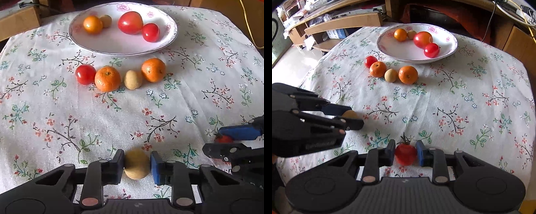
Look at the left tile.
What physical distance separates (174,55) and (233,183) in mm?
220

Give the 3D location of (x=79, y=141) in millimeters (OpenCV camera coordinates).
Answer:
(-59, 39, 171)

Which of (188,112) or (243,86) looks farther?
(243,86)

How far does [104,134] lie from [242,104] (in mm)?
212

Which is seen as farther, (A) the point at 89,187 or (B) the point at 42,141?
(B) the point at 42,141

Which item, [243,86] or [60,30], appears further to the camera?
[60,30]

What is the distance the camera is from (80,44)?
0.218 metres

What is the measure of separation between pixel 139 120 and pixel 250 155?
12.8 cm

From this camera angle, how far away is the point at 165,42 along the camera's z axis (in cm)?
23.6

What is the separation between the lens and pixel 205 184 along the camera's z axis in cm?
7.4

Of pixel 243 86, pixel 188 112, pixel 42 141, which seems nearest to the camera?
pixel 42 141

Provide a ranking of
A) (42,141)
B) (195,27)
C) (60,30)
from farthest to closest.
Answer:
1. (195,27)
2. (60,30)
3. (42,141)

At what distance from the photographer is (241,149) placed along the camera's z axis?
0.115 meters

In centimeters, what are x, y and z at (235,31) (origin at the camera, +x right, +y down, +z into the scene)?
(25.8, -19.9, 31.1)

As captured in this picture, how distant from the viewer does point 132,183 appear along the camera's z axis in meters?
0.151

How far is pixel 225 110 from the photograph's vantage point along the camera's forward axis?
20.5cm

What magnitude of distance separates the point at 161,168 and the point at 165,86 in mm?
138

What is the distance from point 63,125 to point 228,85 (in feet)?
0.831

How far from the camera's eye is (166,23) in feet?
0.863

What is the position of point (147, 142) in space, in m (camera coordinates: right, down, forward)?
(0.018, 0.041, 0.178)

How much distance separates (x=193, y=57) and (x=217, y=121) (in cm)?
12.0

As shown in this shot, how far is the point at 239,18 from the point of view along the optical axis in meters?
0.374

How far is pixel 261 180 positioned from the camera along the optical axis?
7.9cm
